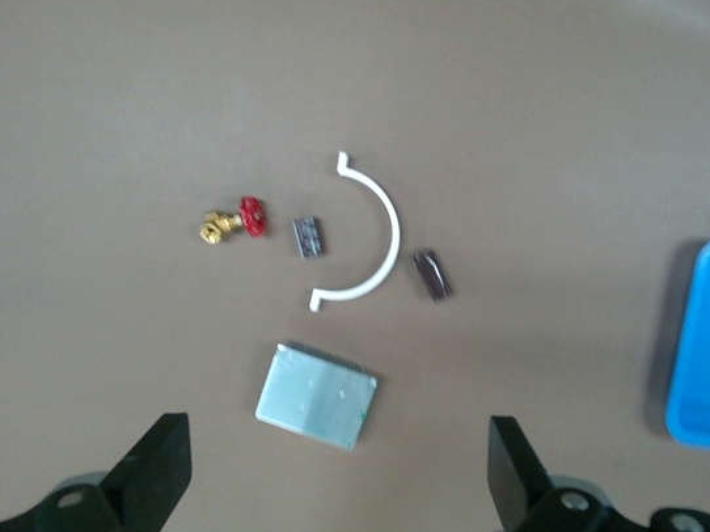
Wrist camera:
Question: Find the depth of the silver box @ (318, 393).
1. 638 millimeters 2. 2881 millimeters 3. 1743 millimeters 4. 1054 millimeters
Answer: 1. 638 millimeters

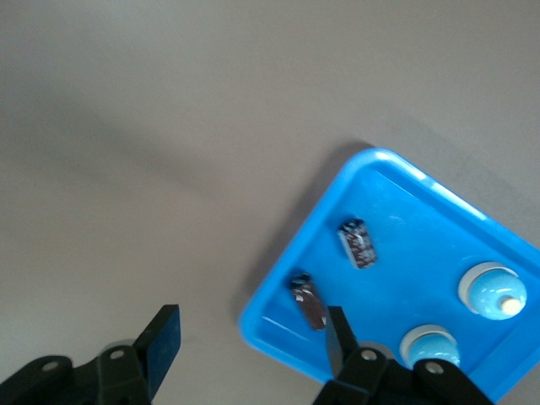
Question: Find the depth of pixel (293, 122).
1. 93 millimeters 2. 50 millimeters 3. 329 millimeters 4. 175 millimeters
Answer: 3. 329 millimeters

